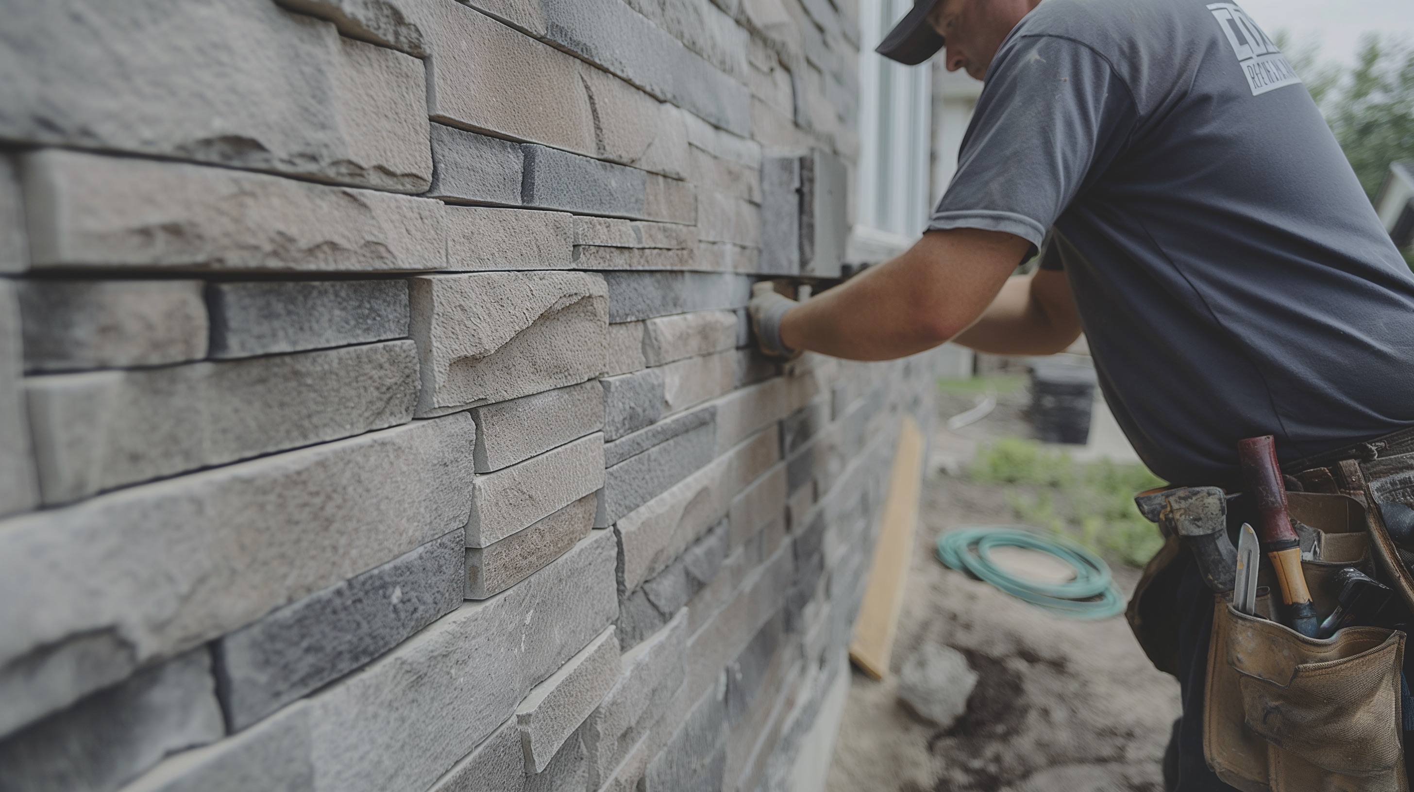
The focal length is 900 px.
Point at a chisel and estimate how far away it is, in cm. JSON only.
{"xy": [1277, 529], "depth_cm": 97.0}
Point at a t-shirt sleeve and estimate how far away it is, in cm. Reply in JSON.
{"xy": [1035, 138], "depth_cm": 94.2}
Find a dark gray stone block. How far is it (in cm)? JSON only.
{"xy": [335, 630], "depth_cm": 60.0}
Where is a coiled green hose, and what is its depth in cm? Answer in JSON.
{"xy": [1036, 593], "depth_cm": 266.7}
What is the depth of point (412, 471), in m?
0.65
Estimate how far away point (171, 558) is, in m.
0.51
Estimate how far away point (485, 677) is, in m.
0.72
